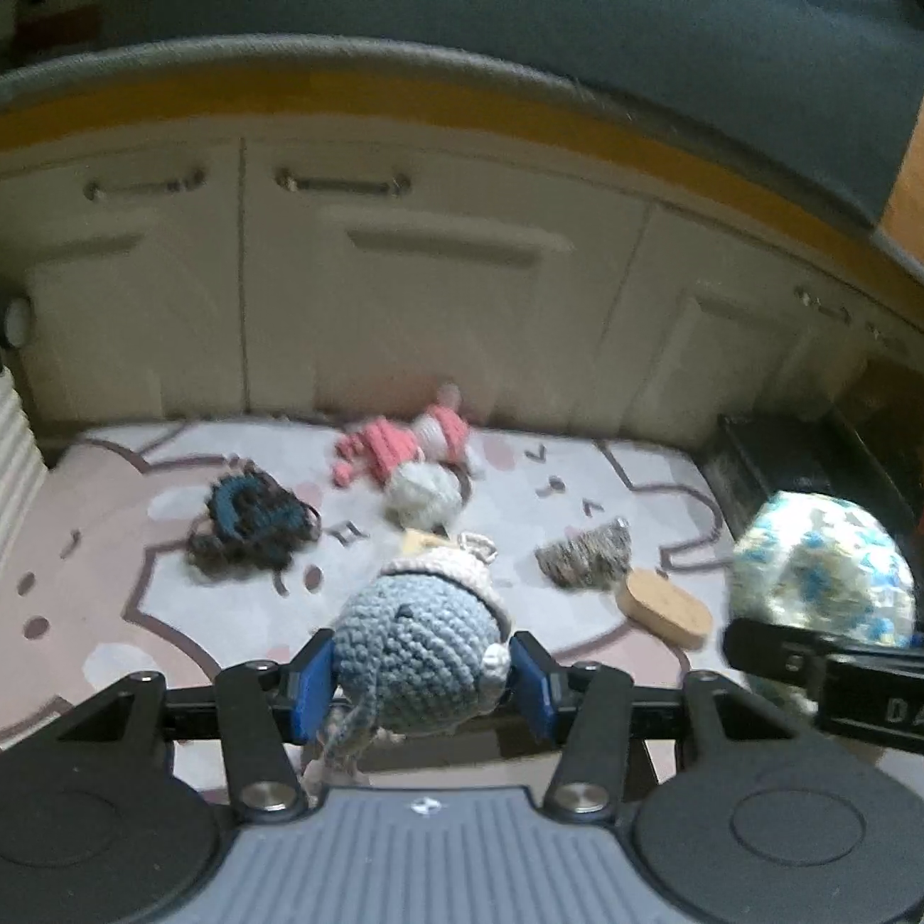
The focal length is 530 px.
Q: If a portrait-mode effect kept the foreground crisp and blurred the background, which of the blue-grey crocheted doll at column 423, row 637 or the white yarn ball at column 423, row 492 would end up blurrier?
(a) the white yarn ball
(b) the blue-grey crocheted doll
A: a
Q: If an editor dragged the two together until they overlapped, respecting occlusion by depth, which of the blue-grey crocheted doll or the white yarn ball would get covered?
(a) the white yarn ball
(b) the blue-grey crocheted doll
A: a
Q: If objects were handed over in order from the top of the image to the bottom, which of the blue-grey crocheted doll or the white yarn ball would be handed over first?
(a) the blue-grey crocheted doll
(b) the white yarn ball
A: b
